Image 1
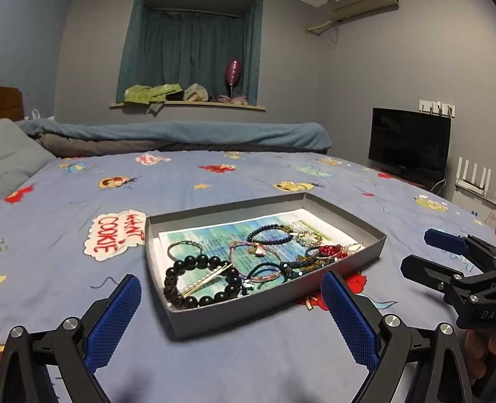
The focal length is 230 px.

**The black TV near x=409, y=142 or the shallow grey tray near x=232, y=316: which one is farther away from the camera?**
the black TV

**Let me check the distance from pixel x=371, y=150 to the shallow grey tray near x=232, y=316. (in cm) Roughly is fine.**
approx. 186 centimeters

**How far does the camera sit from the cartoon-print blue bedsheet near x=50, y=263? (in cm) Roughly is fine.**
approx. 20 centimeters

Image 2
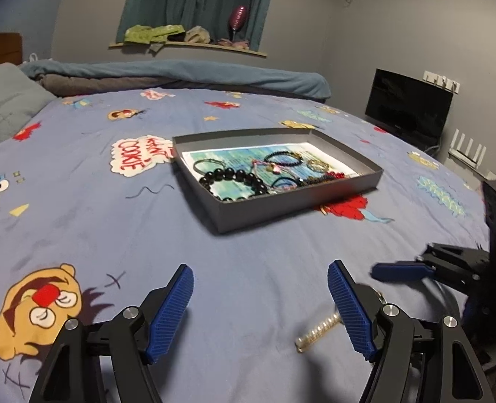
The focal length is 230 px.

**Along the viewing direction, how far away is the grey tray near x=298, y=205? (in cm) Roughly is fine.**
approx. 25 centimeters

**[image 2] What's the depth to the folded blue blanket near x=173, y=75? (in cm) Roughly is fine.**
approx. 94 centimeters

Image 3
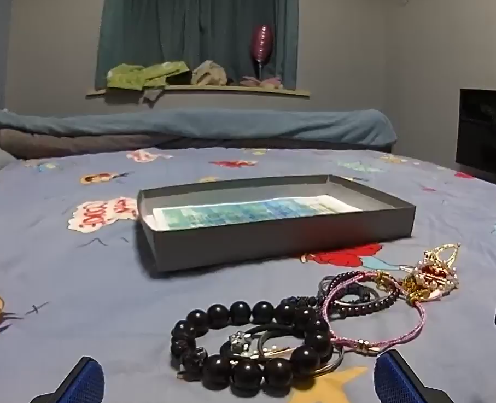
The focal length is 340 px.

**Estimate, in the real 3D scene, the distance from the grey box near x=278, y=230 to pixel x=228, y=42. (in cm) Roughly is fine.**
approx. 296 centimeters

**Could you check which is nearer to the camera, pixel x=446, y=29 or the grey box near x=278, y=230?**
the grey box near x=278, y=230

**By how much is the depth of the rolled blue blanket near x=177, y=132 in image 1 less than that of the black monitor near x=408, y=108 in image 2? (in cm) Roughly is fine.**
20 centimeters

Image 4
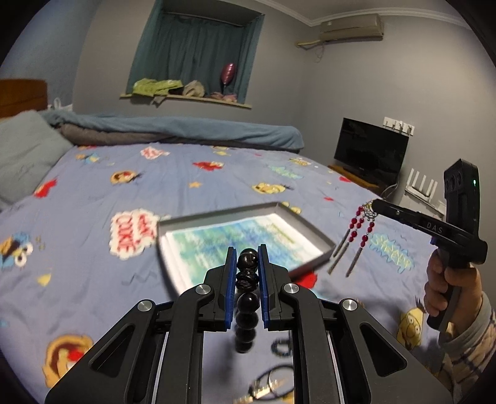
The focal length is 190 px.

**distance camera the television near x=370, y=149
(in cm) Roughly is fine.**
approx. 137 centimeters

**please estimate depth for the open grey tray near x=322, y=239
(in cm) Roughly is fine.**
approx. 37 centimeters

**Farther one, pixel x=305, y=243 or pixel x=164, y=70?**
pixel x=164, y=70

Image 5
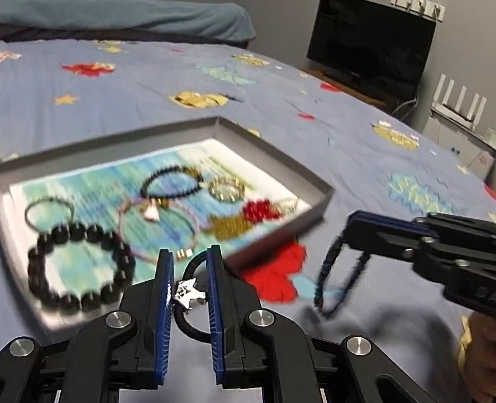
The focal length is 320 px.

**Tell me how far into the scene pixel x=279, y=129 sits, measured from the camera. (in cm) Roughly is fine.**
approx. 53 centimeters

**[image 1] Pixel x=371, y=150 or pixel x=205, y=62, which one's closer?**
pixel x=371, y=150

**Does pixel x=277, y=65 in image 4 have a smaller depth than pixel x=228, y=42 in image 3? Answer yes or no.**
yes

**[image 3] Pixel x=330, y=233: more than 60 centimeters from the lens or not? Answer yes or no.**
no

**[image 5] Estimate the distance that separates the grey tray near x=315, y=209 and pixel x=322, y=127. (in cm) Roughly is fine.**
approx. 33 centimeters

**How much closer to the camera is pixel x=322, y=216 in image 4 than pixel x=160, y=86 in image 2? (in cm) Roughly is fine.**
42 centimeters

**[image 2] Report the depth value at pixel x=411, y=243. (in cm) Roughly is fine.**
approx. 22 centimeters

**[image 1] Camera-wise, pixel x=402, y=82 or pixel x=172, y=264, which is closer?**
pixel x=172, y=264

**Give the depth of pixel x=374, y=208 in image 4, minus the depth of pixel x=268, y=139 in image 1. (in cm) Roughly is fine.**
-99 centimeters

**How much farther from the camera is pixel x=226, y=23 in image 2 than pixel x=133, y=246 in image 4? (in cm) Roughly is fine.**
188 centimeters

